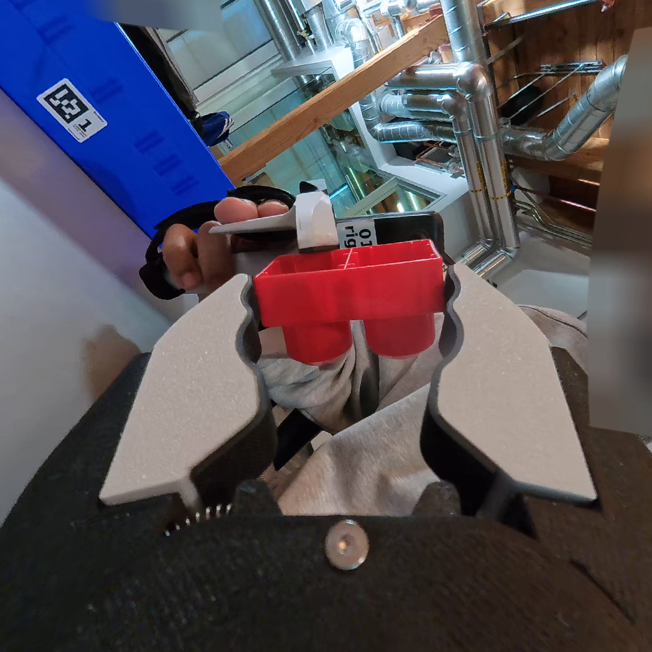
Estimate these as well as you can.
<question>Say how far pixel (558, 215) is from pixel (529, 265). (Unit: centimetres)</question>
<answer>53.2 centimetres</answer>
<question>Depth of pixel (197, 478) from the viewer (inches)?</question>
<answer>2.6 inches</answer>
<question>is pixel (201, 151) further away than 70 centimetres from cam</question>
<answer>nope</answer>
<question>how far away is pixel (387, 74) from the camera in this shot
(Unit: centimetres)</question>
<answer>264.2 centimetres</answer>
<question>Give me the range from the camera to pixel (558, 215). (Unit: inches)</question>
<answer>121.5 inches</answer>
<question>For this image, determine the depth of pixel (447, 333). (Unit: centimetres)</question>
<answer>10.1 centimetres</answer>
